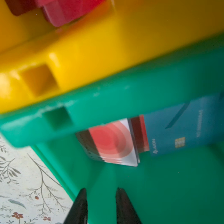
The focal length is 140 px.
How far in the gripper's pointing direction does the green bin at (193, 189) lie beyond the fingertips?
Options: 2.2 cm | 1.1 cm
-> 1.1 cm
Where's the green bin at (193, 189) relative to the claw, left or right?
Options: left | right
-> right
